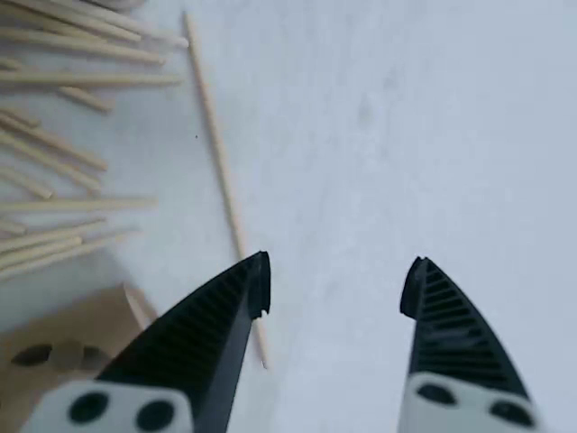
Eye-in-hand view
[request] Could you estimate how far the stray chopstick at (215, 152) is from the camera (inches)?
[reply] 8.6 in
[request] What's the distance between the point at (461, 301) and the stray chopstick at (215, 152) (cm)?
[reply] 15.3 cm
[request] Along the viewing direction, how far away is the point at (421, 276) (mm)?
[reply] 119 mm
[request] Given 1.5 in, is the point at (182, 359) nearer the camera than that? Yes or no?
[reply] No
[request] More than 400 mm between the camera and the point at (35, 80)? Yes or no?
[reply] No
